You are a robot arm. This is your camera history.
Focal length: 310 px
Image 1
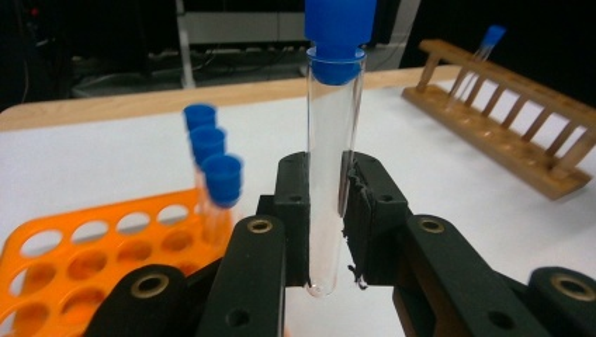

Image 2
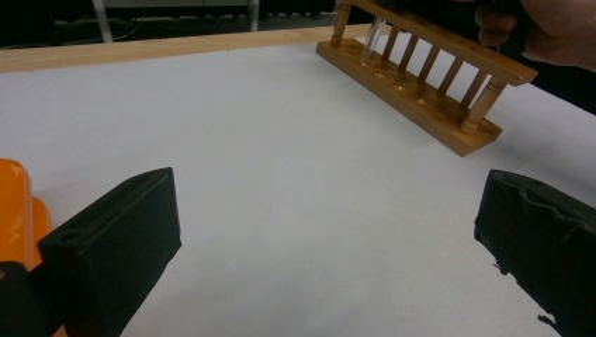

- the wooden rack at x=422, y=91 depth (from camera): 0.353 meters.
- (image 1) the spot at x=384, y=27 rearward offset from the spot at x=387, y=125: 2.165 meters.
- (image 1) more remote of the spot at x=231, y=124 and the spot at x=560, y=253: The spot at x=231, y=124.
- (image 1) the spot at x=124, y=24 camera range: 1.396 meters.
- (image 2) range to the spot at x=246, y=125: 0.278 meters.
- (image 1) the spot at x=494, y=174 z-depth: 0.342 meters.
